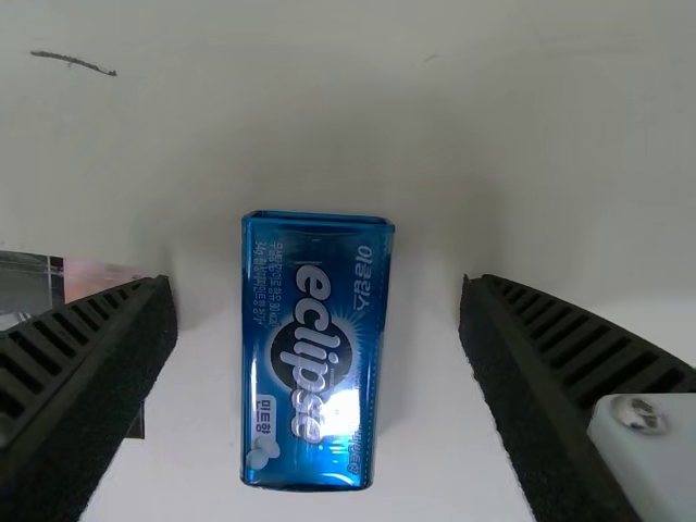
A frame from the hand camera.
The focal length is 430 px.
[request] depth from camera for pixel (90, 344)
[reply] 0.084 m
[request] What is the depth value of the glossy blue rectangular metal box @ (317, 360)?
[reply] 0.114 m
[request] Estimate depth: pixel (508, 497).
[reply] 0.150 m
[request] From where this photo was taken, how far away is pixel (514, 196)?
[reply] 0.127 m
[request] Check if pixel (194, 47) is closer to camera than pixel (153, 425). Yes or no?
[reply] Yes
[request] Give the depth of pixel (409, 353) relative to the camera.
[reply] 0.137 m
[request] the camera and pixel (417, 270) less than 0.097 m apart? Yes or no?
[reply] No
